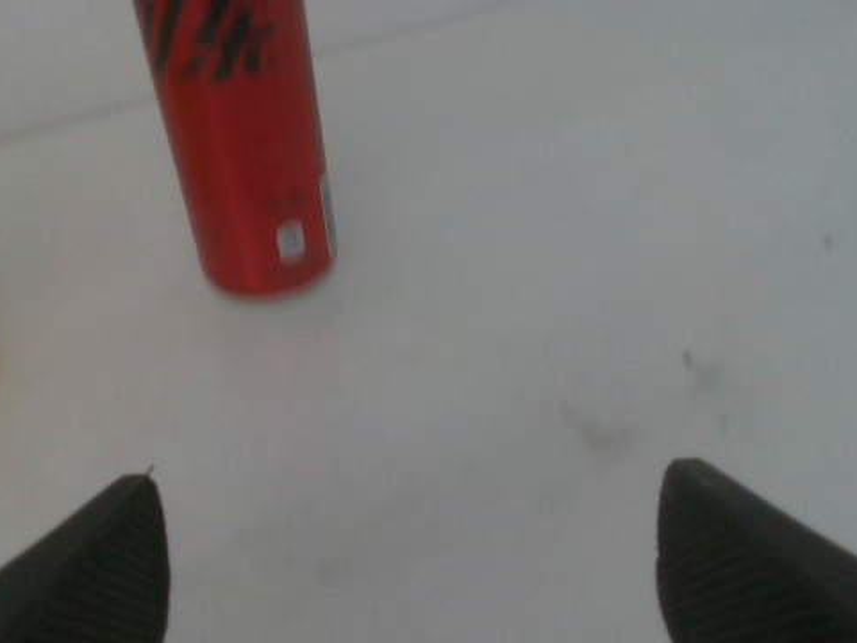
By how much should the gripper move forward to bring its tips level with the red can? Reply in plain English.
Depth-wise, along the approach, the red can lies in front of the fingers by 17.2 centimetres.
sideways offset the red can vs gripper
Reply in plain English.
The horizontal offset in the image from the tool tip to the red can is 5.1 centimetres to the left.
